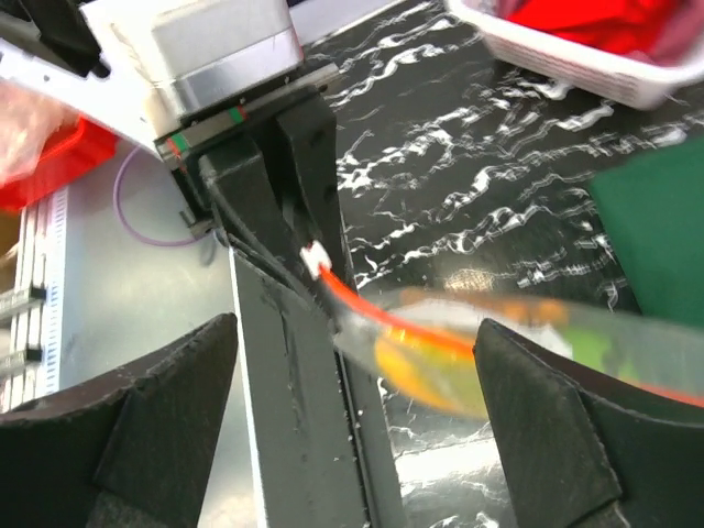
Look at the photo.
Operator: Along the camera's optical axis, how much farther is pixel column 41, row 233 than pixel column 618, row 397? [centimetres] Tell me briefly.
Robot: Roughly 70.2 cm farther from the camera.
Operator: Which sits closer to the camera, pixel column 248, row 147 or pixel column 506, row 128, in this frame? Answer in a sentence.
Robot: Pixel column 248, row 147 is closest.
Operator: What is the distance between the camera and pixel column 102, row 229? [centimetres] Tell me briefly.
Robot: 72.0 cm from the camera.
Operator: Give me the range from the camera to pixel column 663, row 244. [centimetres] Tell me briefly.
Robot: Close to 38.7 cm.
